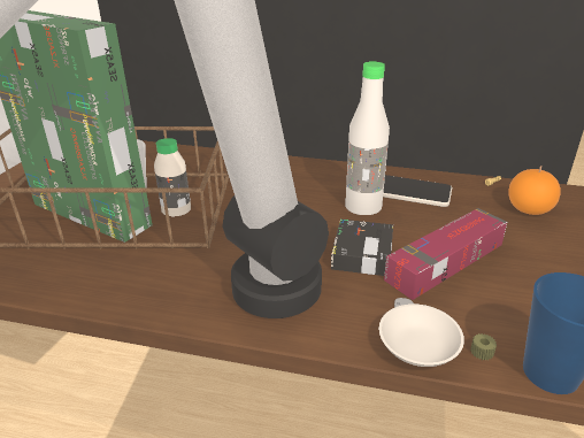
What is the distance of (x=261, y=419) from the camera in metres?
1.344

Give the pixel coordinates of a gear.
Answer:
(483, 346)

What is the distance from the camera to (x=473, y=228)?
2.220 feet

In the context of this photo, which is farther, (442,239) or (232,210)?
(442,239)

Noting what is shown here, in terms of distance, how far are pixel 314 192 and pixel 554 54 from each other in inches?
22.18

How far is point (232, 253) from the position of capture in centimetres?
70.4

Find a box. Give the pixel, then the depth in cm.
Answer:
(361, 247), 66.5 cm

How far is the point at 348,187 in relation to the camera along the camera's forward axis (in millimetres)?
781

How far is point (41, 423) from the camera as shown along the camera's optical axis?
4.430 feet

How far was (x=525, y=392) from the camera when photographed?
49.4 centimetres

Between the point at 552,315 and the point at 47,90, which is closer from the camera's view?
the point at 552,315

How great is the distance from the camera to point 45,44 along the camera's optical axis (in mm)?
617

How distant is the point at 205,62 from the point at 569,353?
42.3cm

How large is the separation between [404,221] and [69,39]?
518 millimetres

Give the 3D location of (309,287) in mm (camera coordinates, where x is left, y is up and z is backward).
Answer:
(-21, -81, -587)

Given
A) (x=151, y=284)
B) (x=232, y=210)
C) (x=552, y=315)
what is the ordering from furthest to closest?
(x=151, y=284), (x=232, y=210), (x=552, y=315)

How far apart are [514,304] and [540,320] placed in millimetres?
150

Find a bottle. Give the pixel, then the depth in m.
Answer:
[368, 145], 0.724 m

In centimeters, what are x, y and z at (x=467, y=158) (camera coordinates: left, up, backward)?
(-39.7, 13.8, -110.5)

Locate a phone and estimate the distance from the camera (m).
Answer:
(417, 191), 0.836 m

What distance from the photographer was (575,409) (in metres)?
0.483
